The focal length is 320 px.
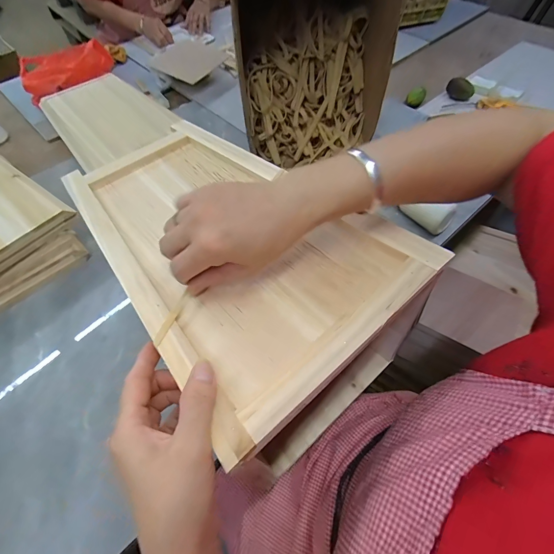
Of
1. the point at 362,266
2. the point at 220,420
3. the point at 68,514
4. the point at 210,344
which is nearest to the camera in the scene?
the point at 220,420

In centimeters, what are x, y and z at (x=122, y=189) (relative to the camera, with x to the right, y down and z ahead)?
(-20.8, -11.8, 43.1)

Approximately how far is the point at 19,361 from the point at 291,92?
709 mm

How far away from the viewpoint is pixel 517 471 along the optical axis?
18.1 centimetres

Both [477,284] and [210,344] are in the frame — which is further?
[477,284]

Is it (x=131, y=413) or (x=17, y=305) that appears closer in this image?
(x=131, y=413)

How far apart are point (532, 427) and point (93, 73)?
111.8 cm

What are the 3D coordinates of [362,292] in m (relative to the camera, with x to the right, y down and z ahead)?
(0.077, 0.014, 0.288)

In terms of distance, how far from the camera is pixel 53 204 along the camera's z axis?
562 millimetres

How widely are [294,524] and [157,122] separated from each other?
769mm

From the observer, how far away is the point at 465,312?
26.12 inches

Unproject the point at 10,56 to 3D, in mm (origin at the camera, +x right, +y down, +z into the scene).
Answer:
(-1519, -1256, 1818)

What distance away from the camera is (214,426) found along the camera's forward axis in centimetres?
22.3

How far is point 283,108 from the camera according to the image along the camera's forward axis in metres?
0.695

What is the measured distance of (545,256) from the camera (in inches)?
9.41

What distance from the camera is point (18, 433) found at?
45.7 cm

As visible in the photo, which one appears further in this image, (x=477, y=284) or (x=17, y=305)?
(x=477, y=284)

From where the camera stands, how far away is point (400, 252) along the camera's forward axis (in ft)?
0.994

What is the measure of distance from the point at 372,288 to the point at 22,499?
20.50 inches

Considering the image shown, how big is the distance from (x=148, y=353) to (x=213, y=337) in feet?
0.185

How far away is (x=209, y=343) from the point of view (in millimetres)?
272

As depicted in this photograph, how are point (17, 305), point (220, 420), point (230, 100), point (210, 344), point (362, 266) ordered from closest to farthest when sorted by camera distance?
point (220, 420) → point (210, 344) → point (362, 266) → point (17, 305) → point (230, 100)

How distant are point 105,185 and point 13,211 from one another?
0.826 feet
